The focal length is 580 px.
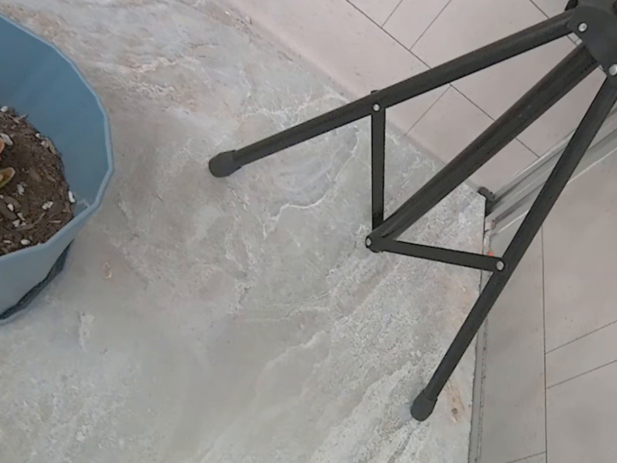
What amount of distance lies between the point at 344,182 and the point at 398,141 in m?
0.120

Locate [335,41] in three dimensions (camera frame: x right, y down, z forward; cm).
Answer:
(3.5, -19.1, 63.7)

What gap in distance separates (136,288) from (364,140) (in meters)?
0.298

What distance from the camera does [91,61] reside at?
515 mm

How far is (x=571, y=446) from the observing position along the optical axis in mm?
477

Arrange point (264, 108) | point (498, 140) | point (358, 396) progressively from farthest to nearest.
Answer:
1. point (264, 108)
2. point (358, 396)
3. point (498, 140)

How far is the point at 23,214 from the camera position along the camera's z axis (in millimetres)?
357

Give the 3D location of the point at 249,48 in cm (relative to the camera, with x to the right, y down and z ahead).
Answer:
(-5.4, -17.2, 61.4)

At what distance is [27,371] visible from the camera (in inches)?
15.17

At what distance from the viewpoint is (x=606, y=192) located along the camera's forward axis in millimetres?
587

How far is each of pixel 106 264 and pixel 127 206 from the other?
0.049 meters

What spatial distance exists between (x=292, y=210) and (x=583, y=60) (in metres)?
0.281

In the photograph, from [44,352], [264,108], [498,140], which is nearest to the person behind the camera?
[44,352]

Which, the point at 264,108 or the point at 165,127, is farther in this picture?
the point at 264,108

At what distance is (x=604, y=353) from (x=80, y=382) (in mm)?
426

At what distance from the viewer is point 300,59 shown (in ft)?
2.122

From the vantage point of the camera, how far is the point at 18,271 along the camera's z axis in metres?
0.318

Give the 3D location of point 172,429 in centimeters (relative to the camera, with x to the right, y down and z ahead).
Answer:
(-8.7, 12.5, 40.6)

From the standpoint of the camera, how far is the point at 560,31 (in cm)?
34.7

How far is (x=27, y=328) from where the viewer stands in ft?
1.304

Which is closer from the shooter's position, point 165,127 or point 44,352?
point 44,352

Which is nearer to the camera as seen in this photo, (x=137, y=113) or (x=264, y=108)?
(x=137, y=113)

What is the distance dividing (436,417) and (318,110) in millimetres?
316
